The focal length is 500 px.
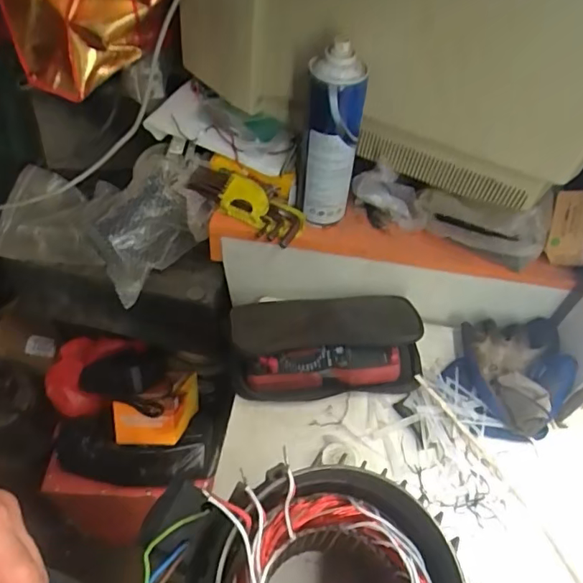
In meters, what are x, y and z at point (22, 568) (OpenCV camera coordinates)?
(-0.135, 0.140, 0.252)

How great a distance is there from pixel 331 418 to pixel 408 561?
25.6cm

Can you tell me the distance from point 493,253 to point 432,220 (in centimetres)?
8.2

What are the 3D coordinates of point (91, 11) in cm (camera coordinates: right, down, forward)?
(-25.2, -35.4, 63.2)

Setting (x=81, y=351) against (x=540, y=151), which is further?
(x=81, y=351)

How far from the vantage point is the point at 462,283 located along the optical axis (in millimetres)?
645

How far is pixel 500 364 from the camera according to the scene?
0.629m

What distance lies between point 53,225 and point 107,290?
0.405 feet

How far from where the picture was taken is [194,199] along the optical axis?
64.9cm

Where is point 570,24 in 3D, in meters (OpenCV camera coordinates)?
(0.298, -0.285, 0.535)

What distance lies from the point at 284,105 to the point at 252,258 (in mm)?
198

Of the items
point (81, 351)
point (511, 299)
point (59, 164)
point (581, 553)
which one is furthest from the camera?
point (81, 351)

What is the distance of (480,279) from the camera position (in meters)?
0.637

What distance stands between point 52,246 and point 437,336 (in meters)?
0.579

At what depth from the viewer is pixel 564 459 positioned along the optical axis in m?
0.593

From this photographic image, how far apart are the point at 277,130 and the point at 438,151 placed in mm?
207

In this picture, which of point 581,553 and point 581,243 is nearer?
point 581,553

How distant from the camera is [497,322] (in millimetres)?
691

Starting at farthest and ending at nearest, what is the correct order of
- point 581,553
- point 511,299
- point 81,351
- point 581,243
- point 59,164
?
point 81,351
point 59,164
point 511,299
point 581,243
point 581,553

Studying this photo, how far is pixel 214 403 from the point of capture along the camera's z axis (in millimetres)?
1031

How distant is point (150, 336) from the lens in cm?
81.1

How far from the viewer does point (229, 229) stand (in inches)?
25.53

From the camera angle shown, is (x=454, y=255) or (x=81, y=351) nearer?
(x=454, y=255)
